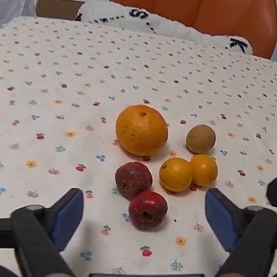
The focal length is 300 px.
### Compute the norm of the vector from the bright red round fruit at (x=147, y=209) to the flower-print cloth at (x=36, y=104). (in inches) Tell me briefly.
~6.1 inches

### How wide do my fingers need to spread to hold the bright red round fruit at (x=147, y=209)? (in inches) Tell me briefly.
1.0 inches

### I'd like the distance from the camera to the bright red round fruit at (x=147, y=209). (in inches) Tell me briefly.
Roughly 7.1 inches.

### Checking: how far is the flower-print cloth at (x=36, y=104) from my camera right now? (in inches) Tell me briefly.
10.5 inches.

